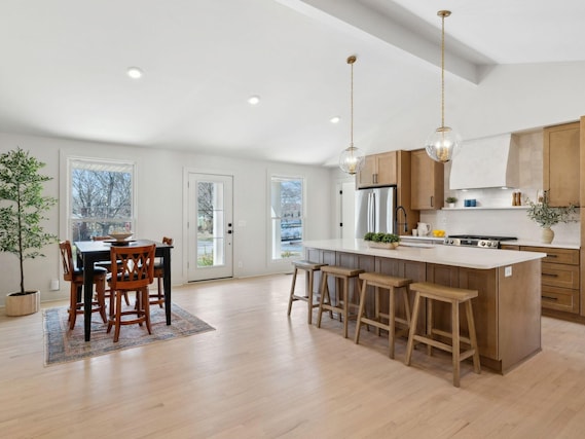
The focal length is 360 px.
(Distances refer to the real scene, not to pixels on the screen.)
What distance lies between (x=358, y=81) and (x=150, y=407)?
451cm

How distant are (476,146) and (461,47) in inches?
59.9

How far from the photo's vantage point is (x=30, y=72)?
12.2ft

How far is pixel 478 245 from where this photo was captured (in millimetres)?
4811

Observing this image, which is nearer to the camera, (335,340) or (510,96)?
(335,340)

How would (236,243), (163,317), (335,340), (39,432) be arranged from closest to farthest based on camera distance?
(39,432) < (335,340) < (163,317) < (236,243)

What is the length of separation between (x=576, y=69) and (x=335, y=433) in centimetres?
486

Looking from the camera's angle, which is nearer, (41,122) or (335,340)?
(335,340)

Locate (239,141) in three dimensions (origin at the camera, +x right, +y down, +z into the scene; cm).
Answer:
(-93, -135, 613)

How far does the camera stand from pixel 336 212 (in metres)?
8.11

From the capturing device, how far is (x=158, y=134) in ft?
17.9

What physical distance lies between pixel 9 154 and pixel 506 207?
669 cm

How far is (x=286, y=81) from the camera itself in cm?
464

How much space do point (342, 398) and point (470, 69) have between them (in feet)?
15.2

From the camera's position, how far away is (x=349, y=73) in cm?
473

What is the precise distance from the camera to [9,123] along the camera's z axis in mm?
4568

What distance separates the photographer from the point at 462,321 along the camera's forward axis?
3015 mm

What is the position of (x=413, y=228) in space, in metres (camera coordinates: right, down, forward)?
(2.09, 0.16, 6.19)

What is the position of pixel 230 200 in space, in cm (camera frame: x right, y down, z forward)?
(-117, -35, 673)

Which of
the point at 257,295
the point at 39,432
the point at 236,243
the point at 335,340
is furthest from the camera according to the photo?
the point at 236,243

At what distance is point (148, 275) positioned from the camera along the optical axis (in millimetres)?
3644

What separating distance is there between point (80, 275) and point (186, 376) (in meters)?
1.89
